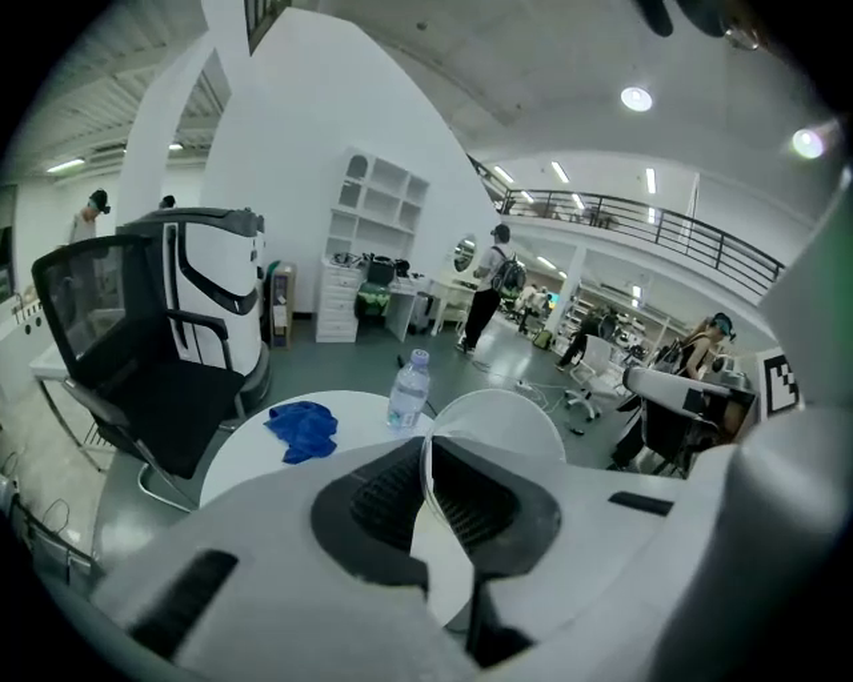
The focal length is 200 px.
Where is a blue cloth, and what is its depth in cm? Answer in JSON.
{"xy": [307, 425], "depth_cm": 31.1}
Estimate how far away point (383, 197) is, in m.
1.831
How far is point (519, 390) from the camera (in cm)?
208.1
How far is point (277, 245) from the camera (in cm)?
160.2
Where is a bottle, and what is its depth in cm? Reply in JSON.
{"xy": [409, 389], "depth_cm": 34.9}
